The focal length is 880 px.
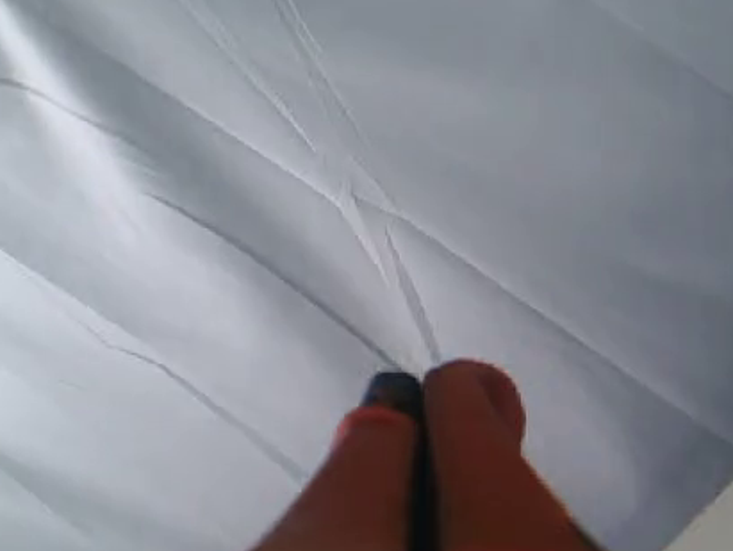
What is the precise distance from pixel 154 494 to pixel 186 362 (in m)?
0.151

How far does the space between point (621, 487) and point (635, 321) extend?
0.156 m

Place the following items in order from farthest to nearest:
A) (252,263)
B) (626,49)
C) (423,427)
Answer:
(252,263)
(626,49)
(423,427)

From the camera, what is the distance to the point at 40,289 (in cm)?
84.3

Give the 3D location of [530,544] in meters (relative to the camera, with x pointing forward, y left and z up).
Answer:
(0.078, -0.014, -0.023)

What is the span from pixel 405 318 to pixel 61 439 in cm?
37.3

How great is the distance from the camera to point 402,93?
69.4 cm

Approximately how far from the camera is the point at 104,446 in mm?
889

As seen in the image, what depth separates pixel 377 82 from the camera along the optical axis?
0.696 m

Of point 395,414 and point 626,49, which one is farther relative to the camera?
point 626,49

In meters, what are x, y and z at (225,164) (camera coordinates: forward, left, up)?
(0.755, 0.120, 0.095)

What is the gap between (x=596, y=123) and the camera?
2.175 ft

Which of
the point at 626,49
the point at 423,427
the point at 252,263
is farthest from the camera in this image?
the point at 252,263

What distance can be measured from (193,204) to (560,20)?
1.147ft

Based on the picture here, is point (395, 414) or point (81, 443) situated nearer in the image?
point (395, 414)

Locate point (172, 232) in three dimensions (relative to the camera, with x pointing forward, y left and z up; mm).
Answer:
(790, 171, 39)

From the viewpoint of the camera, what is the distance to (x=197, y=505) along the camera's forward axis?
2.917ft

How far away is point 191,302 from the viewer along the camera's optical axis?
809mm

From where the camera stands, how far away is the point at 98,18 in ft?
2.420

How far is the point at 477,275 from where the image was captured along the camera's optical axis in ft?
2.406

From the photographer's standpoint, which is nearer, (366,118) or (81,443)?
(366,118)

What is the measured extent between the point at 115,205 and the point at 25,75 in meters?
0.133

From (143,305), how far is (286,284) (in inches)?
5.48
